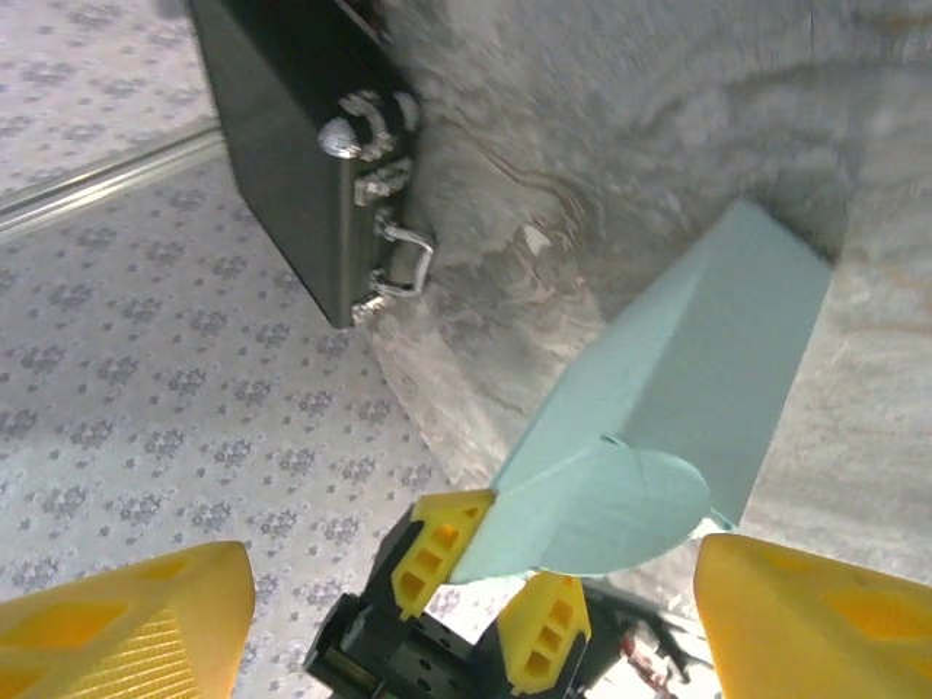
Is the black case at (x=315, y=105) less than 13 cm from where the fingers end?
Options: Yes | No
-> No
